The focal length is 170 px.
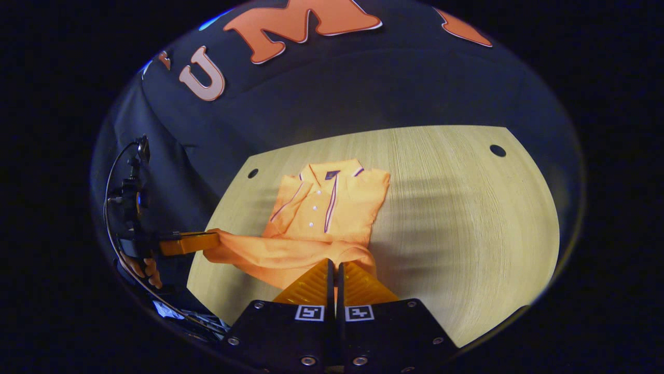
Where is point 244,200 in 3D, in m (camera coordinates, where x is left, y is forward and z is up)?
(0.295, 0.500, -0.035)

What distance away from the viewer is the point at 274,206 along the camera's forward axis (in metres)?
0.422

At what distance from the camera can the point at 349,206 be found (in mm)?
335

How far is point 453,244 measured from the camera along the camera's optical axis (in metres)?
0.212

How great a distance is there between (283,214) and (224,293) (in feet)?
0.998

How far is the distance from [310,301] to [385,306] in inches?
1.72

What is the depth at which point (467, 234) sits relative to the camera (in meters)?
0.210

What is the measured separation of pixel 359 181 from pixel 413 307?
0.330 metres

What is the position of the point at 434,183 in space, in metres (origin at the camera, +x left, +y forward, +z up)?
(-0.215, 0.304, 0.020)

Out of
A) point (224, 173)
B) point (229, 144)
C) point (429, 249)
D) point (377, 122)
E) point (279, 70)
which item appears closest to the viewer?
point (429, 249)

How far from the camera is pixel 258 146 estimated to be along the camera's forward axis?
0.673 metres

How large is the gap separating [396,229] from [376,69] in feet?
1.358

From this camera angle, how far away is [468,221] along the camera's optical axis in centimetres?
22.3

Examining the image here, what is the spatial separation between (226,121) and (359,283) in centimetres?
75.9

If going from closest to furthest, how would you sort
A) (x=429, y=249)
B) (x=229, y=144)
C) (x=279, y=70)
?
(x=429, y=249)
(x=279, y=70)
(x=229, y=144)

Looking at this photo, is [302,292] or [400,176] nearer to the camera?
[302,292]

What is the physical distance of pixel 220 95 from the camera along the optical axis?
1.291 ft

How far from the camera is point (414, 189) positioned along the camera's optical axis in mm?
315

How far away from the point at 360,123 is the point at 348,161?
6.78 inches

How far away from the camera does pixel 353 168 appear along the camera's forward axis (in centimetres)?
41.0

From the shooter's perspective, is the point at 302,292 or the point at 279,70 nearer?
the point at 302,292

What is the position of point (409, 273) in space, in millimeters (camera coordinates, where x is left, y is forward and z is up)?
(-123, 215, -148)

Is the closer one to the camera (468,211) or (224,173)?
(468,211)
